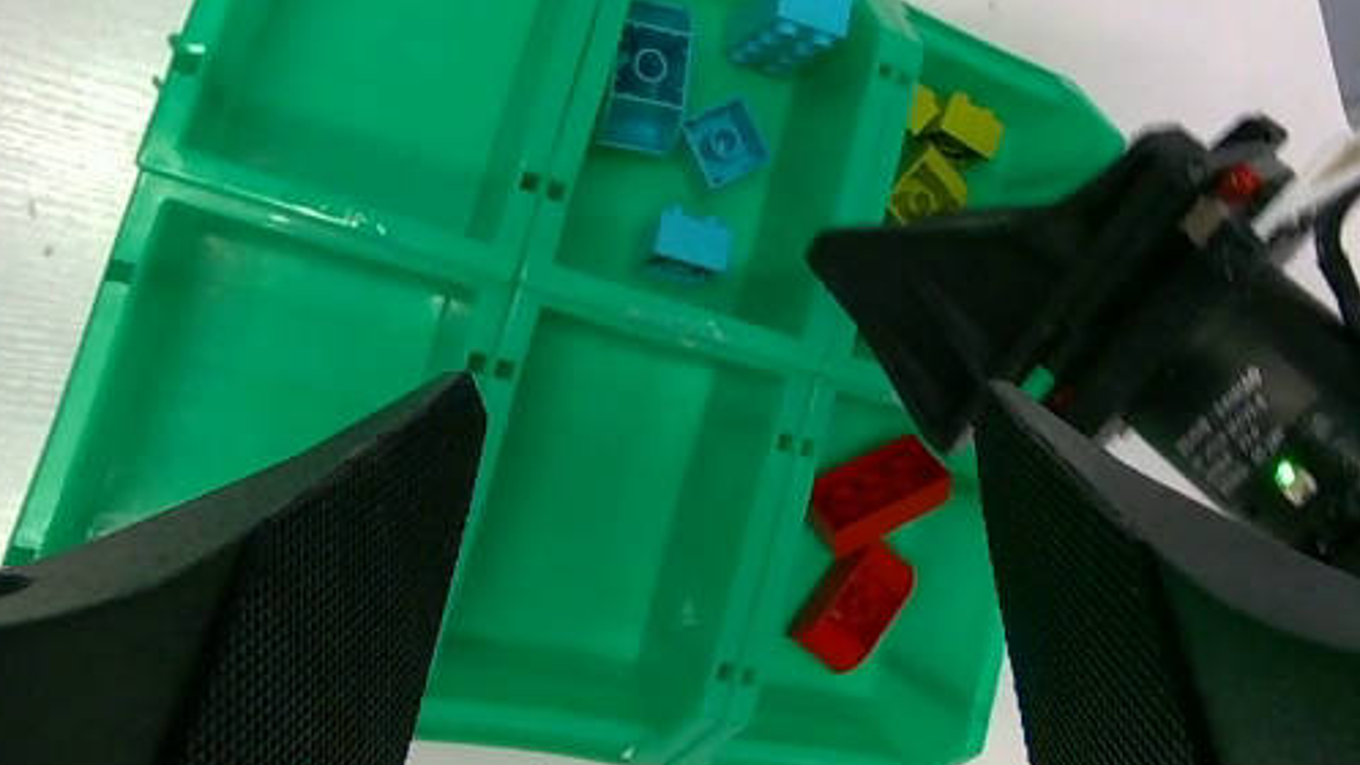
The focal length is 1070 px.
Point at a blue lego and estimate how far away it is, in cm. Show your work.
Pixel: (725, 137)
Opposite edges: (711, 111), (741, 175)
Size in the image = √((741 - 711)² + (175 - 111)²) = 71 px
Real size ≈ 3.1 cm
Depth = focal length · real size / size in the image = 1070 · 3.1 / 71 = 46.7 cm
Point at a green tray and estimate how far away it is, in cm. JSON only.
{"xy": [402, 162], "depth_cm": 42.7}
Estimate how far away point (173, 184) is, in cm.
32.7
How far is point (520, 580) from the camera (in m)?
0.446
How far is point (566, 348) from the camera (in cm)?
45.5
